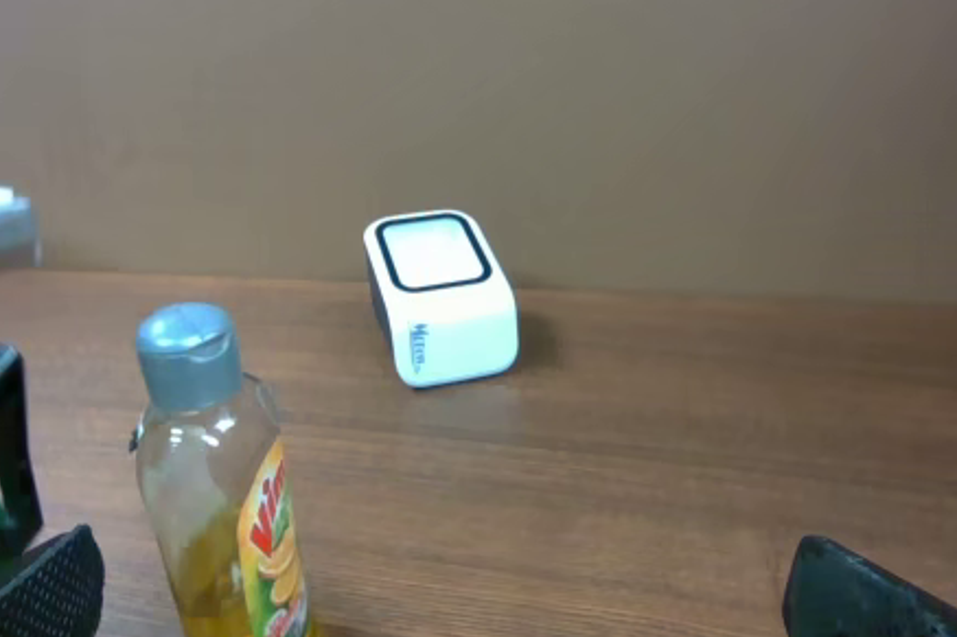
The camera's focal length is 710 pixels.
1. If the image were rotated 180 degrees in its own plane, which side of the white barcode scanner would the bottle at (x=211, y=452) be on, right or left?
Right.
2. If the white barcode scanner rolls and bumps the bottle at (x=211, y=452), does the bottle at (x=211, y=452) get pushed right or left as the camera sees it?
Left.
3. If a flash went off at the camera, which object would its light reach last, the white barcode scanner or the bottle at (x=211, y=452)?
The white barcode scanner.
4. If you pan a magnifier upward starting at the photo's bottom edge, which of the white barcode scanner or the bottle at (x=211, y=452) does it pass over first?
The bottle.
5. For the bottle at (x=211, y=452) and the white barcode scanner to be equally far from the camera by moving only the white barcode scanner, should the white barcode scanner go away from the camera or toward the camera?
Toward the camera.
